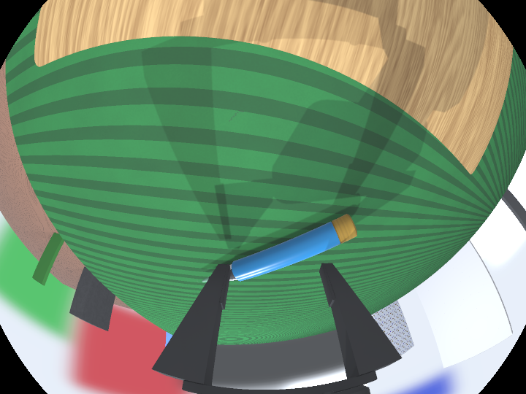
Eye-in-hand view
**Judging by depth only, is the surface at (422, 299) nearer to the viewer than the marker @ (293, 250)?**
no

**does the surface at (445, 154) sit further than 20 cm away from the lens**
no

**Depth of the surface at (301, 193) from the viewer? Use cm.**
10.8 cm

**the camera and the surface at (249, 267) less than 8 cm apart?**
no

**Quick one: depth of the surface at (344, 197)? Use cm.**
11.5 cm

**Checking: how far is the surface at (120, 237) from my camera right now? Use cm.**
11.8 cm

